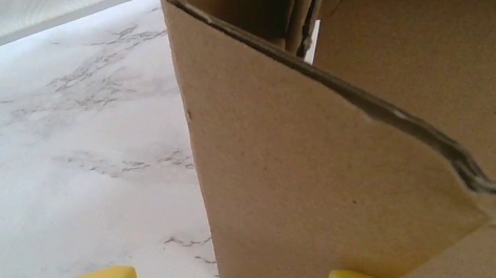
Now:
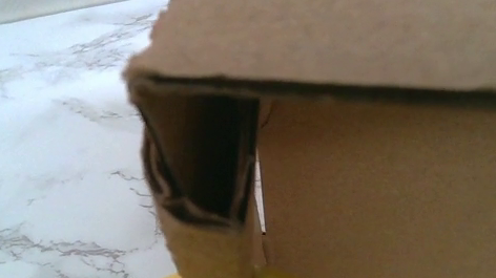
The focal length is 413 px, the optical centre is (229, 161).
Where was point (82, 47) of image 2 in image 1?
[65, 81]
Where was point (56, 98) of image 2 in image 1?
[56, 154]
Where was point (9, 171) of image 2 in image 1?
[32, 265]
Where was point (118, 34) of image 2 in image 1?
[103, 57]
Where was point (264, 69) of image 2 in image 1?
out of view
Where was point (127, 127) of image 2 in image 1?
[161, 178]
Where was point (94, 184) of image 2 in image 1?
[148, 260]
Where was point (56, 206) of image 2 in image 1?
out of view
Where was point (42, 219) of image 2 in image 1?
out of view
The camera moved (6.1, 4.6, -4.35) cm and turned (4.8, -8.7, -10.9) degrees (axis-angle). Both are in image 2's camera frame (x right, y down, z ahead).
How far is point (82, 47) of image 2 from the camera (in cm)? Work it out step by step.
Match in image 1: (65, 81)
Lens distortion: small
Without the rotation = (65, 81) rotated by (-4.8, 8.7, 10.9) degrees = (149, 97)
Parallax in x = 149 - 82 = 67 px
Pixels from centre = 149 - 229 = -80 px
Depth = (focal length * move right - pixels from centre * move ahead) / parallax = (413 * 6.1 - (-80) * (-4.35)) / 67 = (2519.3 - 348) / 67 = 2171.3 / 67 = 32.4 cm
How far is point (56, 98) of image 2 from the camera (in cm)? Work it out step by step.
Match in image 1: (56, 154)
Lens distortion: small
Without the rotation = (56, 154) rotated by (-4.8, 8.7, 10.9) degrees = (127, 163)
Parallax in x = 127 - 56 = 71 px
Pixels from centre = 127 - 229 = -102 px
Depth = (focal length * move right - pixels from centre * move ahead) / parallax = (413 * 6.1 - (-102) * (-4.35)) / 71 = (2519.3 - 443.7) / 71 = 2075.6 / 71 = 29.2 cm
